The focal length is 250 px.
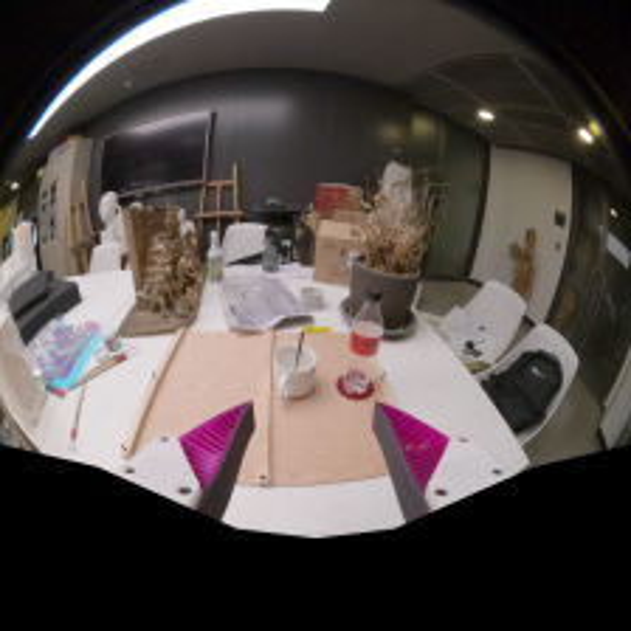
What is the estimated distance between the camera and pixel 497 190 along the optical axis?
2.846m

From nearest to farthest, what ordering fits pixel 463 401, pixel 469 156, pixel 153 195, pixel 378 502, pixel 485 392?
pixel 378 502 → pixel 463 401 → pixel 485 392 → pixel 153 195 → pixel 469 156

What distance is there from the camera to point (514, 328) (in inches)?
42.27

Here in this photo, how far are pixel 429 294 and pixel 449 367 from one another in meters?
2.763

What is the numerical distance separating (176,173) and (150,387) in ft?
8.064

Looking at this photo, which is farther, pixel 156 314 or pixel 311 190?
pixel 311 190

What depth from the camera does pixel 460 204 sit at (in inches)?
119.55

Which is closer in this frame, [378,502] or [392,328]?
[378,502]

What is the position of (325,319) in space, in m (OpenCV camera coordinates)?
(0.028, 0.018, 0.819)

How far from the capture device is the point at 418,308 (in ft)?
8.838

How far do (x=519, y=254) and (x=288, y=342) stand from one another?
142.34 inches

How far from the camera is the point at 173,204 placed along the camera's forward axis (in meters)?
2.146

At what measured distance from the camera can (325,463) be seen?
0.378m

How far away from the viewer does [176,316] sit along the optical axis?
0.676 metres

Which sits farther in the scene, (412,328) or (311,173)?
(311,173)

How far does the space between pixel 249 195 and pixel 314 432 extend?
2.510 m

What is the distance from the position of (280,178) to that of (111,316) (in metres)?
2.210

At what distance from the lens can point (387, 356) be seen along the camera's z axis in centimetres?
67.5

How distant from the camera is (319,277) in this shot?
108.5cm

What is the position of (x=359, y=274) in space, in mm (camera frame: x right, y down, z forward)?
(126, -118, 724)

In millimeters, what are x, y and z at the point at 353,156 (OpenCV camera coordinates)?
(410, -1776, 2336)

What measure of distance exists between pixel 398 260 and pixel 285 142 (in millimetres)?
2255

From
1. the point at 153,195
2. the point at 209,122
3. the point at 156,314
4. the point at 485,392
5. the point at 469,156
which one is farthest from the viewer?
the point at 469,156
